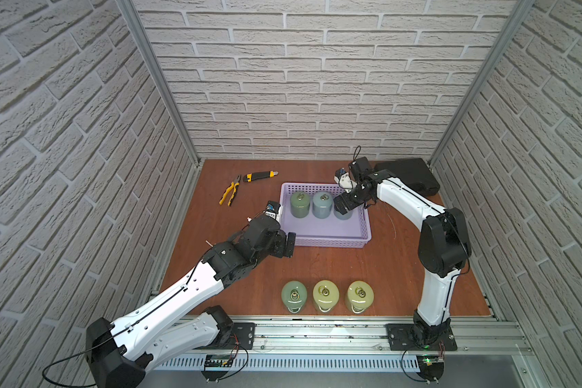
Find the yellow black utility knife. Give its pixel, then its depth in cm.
(248, 178), 113.9 cm
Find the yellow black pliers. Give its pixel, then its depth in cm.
(233, 188), 109.9 cm
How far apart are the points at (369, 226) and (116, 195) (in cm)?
82.5
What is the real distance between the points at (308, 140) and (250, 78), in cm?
38.6
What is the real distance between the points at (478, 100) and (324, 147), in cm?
64.1
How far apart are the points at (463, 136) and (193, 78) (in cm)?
111.5
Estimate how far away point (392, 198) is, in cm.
64.0
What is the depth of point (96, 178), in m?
0.66
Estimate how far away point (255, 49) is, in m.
0.87
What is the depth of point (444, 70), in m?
0.91
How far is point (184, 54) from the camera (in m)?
0.88
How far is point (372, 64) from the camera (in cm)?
90.3
